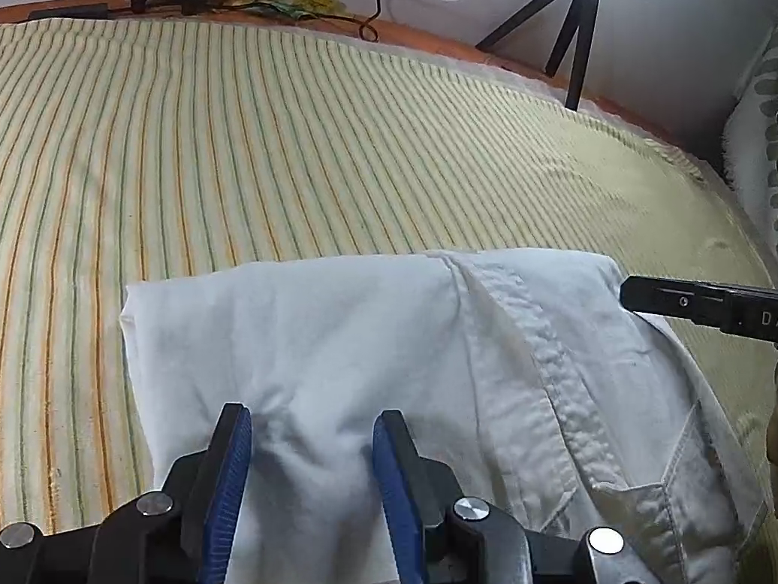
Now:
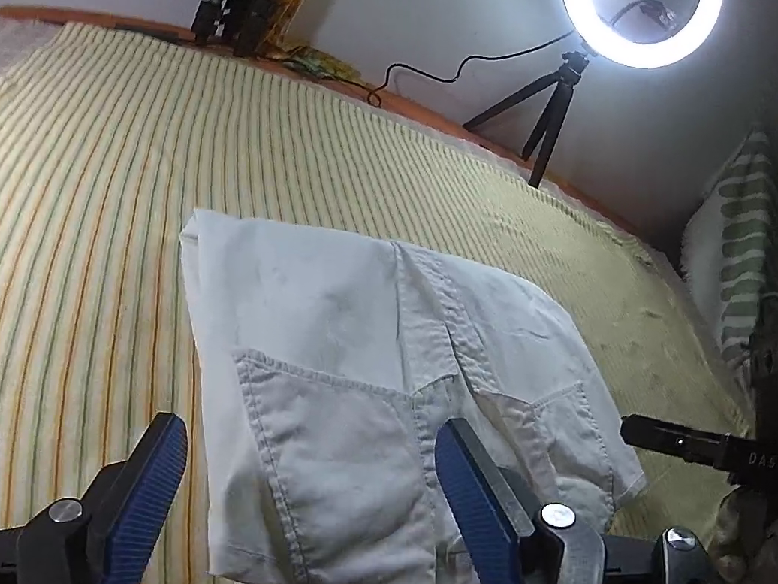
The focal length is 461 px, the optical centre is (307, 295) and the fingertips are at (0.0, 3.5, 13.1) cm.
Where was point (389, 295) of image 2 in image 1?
[456, 361]
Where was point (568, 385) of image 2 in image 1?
[686, 418]
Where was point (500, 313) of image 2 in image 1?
[598, 332]
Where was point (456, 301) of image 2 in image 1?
[553, 340]
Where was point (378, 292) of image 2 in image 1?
[439, 358]
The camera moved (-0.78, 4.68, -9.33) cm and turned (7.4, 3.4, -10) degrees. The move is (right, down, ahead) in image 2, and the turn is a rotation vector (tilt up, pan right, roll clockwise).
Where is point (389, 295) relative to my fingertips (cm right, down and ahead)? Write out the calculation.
In image 1: (456, 361)
Lens distortion: small
With the camera's turn undone = (456, 361) rotated by (-7.4, -3.4, 10) degrees = (411, 445)
Parallax in y = 445 − 295 = 150 px
Pixels from centre = 445 − 295 = 150 px
Depth = (focal length × move down − pixels from centre × move ahead) / parallax = (461 × 4.68 − 150 × (-9.33)) / 150 = (2157.48 − (-1399.5)) / 150 = 3556.98 / 150 = 23.7 cm
Right of the camera = (x − centre x) × depth / focal length = (389 − 307) × 23.7 / 461 = 4.2 cm
Down from the camera = (y − centre y) × depth / focal length = (295 − 295) × 23.7 / 461 = 0.0 cm
Offset = (right, down, depth) − fingertips = (4.2, 0.0, 23.7) − (0.0, 3.5, 13.1) = (4.2, -3.5, 10.6) cm
Would the fingertips close on that exact spot? no
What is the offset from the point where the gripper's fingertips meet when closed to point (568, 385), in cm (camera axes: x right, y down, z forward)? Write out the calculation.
In image 1: (686, 418)
Lens distortion: too large to triangulate
Depth by eye ≈ 24.0 cm
Right of the camera ≈ 15.5 cm
Down from the camera ≈ 5.3 cm
Offset = (right, down, depth) − fingertips = (15.5, 5.3, 24.0) − (0.0, 3.5, 13.1) = (15.5, 1.8, 10.9) cm
Would the fingertips close on that exact spot? no
